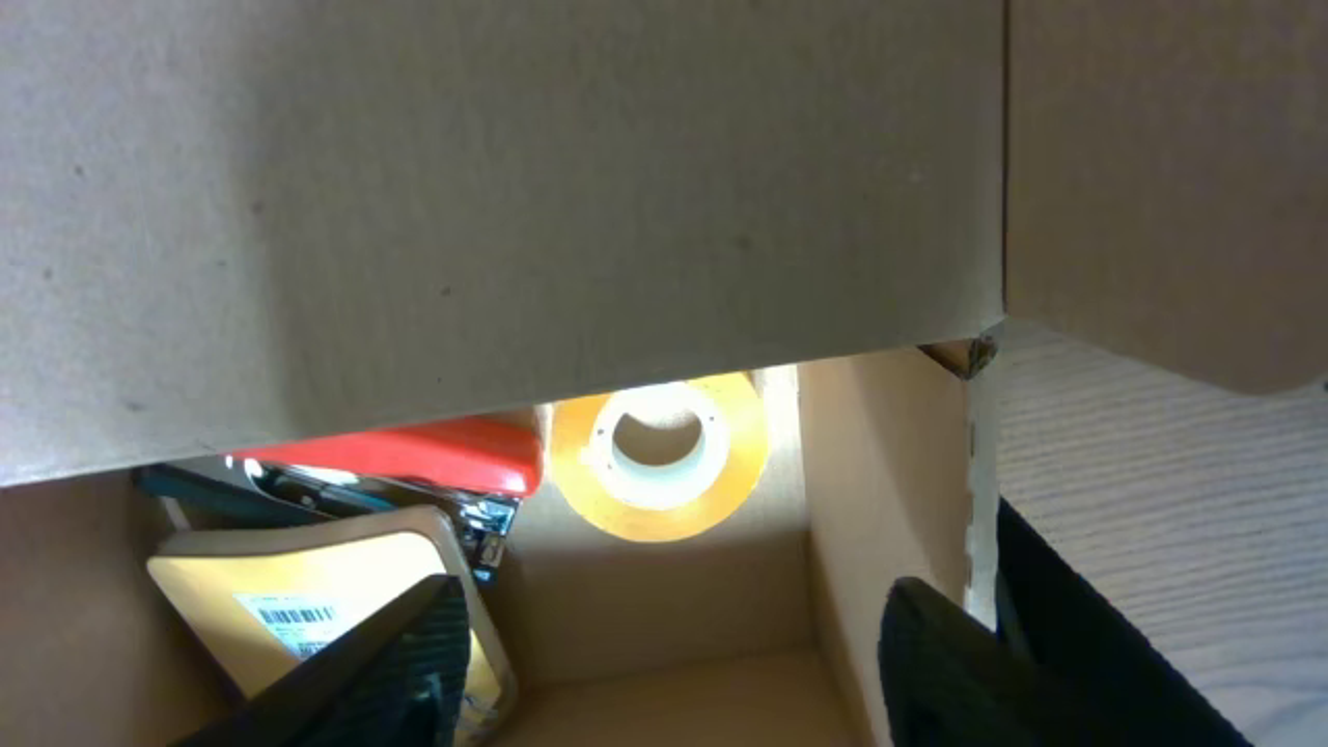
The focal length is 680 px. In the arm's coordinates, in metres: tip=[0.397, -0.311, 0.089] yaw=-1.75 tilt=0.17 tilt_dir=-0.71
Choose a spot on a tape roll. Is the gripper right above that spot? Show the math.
Tape roll: at (652, 505)
Spot straight below the gripper: (636, 405)
Offset right in the picture ≈ 0.004 m
Offset up in the picture ≈ -0.027 m
Picture right, in the arm's axes = (cos(yaw), sin(yaw)) = (cos(-1.75), sin(-1.75)) = (-0.178, -0.984)
Picture up, in the arm's axes = (-sin(yaw), cos(yaw)) = (0.984, -0.178)
Move = offset right · picture right + offset up · picture up = 0.004 · (-0.178, -0.984) + (-0.027) · (0.984, -0.178) = (-0.027, 0.001) m
Target = tip + move = (0.397, -0.311) + (-0.027, 0.001) = (0.370, -0.310) m
Length of the move = √((-0.027)² + 0.001²) = 0.027 m
Lined up (within 0.02 m)? 0.027 ≥ 0.02, so no
